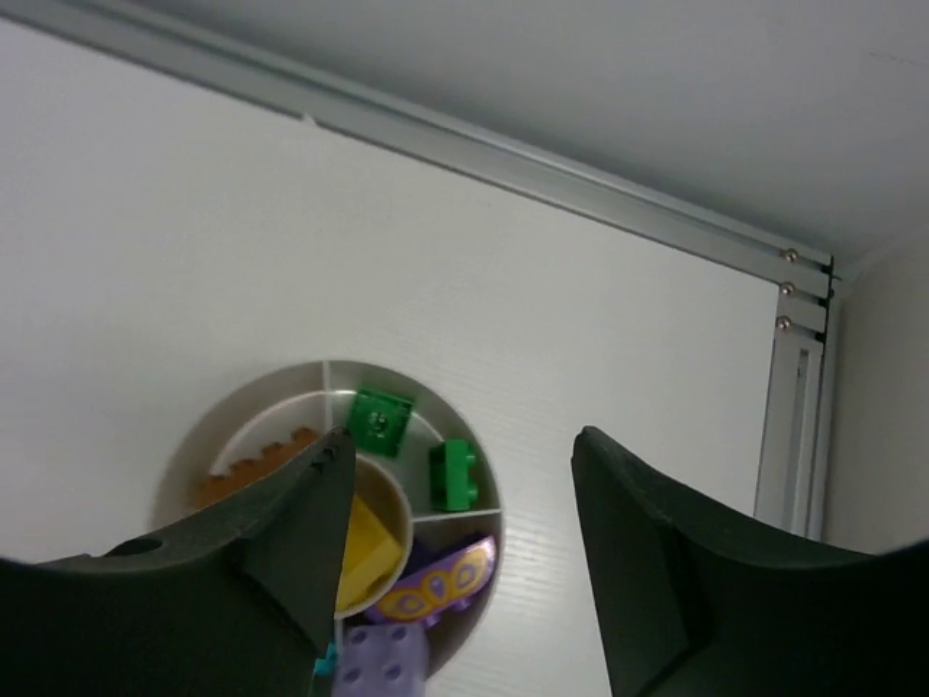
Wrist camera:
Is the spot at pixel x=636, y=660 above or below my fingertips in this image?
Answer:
below
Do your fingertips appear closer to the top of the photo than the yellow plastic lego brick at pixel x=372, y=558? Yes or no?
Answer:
yes
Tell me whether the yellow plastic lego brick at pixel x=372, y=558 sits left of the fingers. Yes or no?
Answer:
yes
